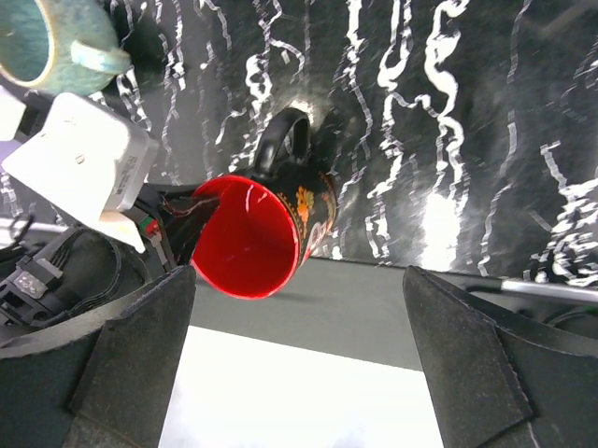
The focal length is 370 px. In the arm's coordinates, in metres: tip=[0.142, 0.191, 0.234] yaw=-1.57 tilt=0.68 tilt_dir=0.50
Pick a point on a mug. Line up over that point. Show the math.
Mug: pixel (254, 263)
Spot straight below the gripper: (386, 185)
Offset right in the picture ~ -0.106 m
Offset up in the picture ~ -0.066 m
Picture right, in the arm's axes = (cos(yaw), sin(yaw)) = (cos(-1.57), sin(-1.57)) = (0.001, -1.000)
Picture up, in the arm's axes = (-sin(yaw), cos(yaw)) = (1.000, 0.001)
Move = offset right * picture right + offset up * picture up = -0.106 * (0.001, -1.000) + (-0.066) * (1.000, 0.001) = (-0.066, 0.106) m
Target = tip + move = (0.142, 0.191) + (-0.066, 0.106) = (0.076, 0.297) m
Distance to move = sqrt((-0.066)**2 + 0.106**2) = 0.125 m
Already lined up (within 0.02 m)? 0.125 >= 0.02, so no
